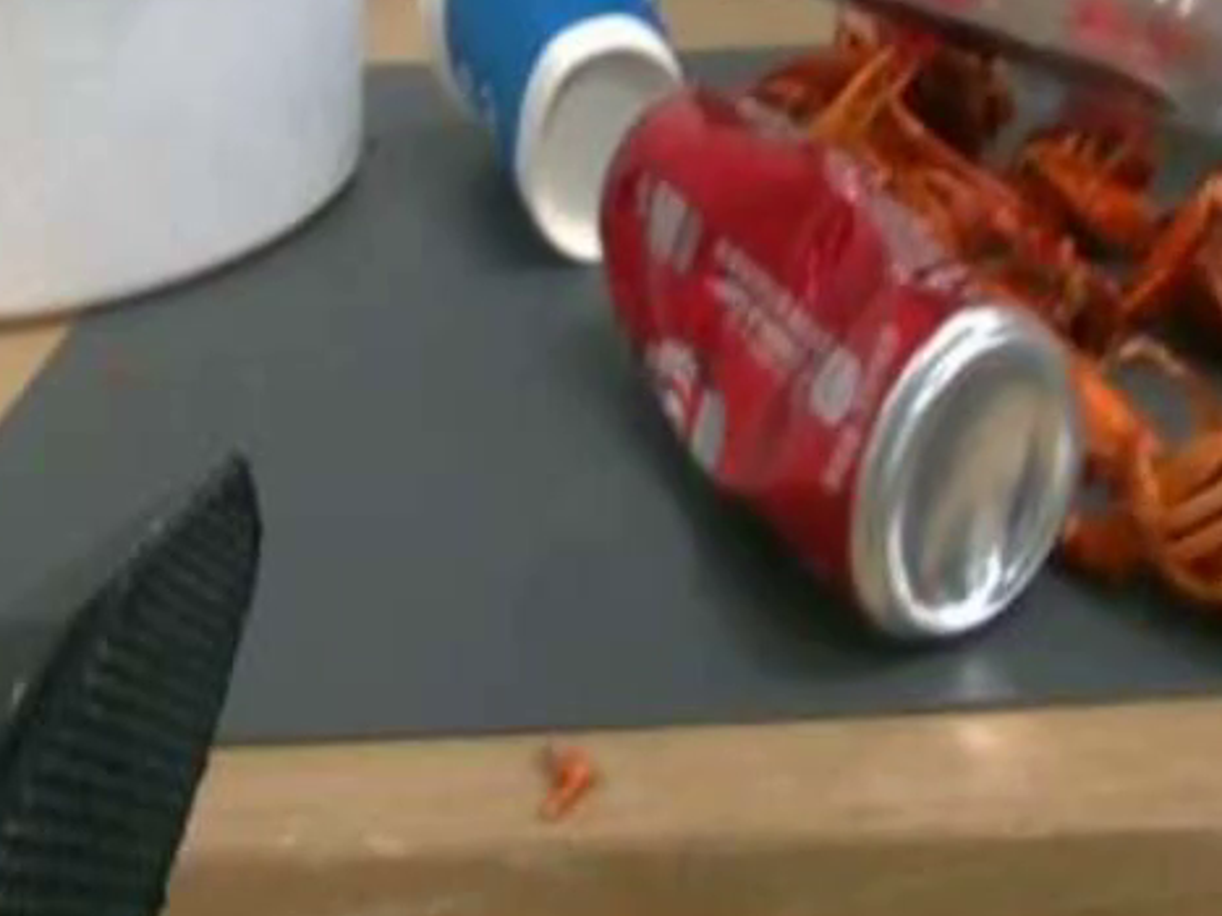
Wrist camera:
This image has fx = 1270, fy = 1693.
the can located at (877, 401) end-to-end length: 14 cm
